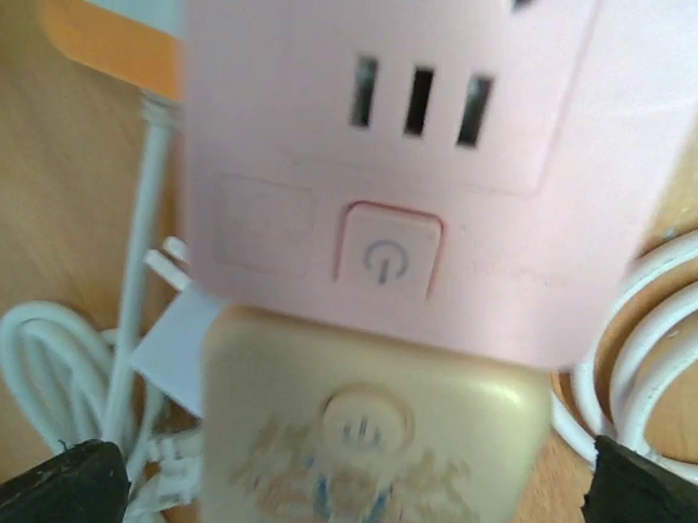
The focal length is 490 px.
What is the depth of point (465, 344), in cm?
6.7
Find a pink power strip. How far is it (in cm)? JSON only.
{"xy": [426, 172], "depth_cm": 5.8}
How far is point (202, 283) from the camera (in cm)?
7.1
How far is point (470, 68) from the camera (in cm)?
5.2
